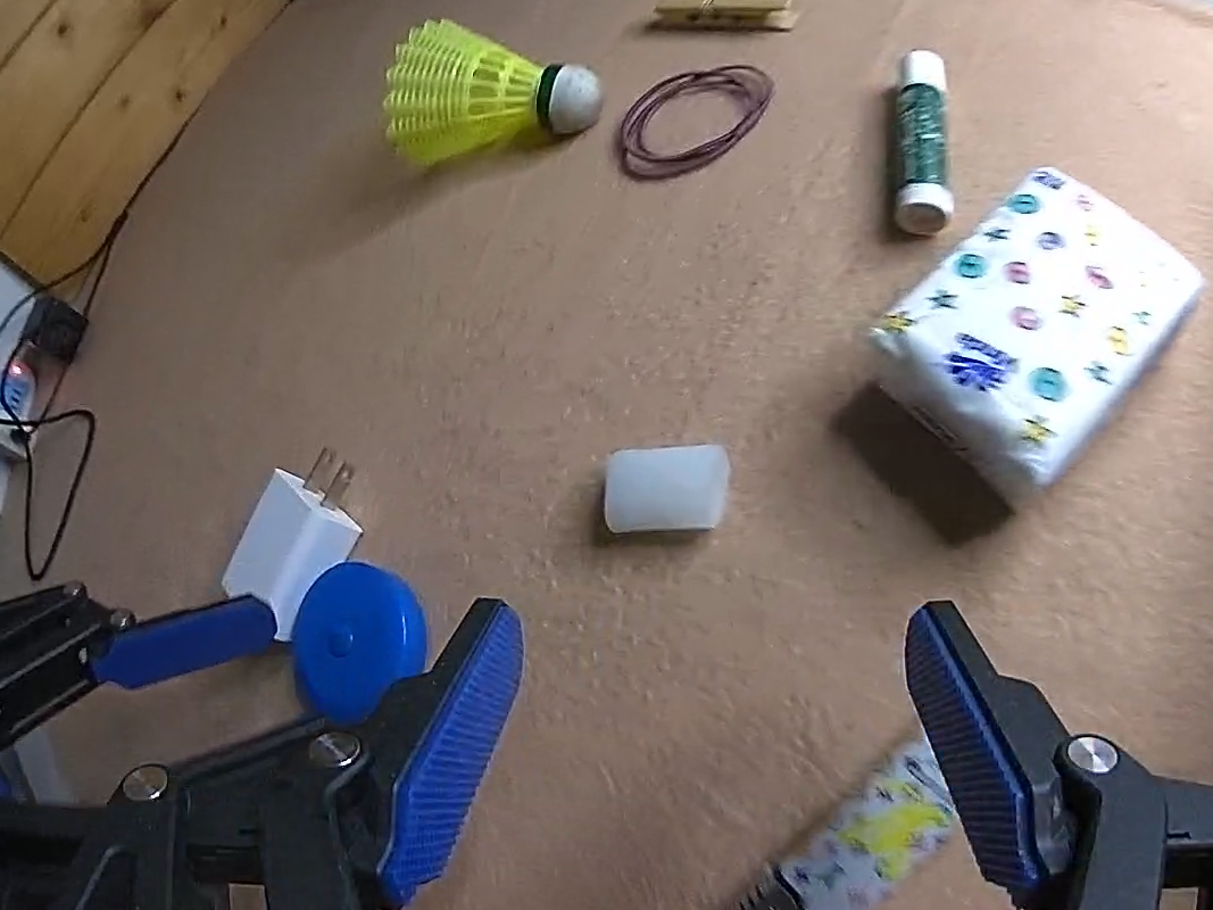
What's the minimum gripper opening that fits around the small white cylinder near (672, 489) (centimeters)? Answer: Close to 2.1 cm.
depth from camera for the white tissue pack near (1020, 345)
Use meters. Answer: About 0.144 m from the camera.
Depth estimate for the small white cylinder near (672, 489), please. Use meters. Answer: I'd say 0.173 m.
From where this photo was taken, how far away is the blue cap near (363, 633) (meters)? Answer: I'd say 0.180 m.
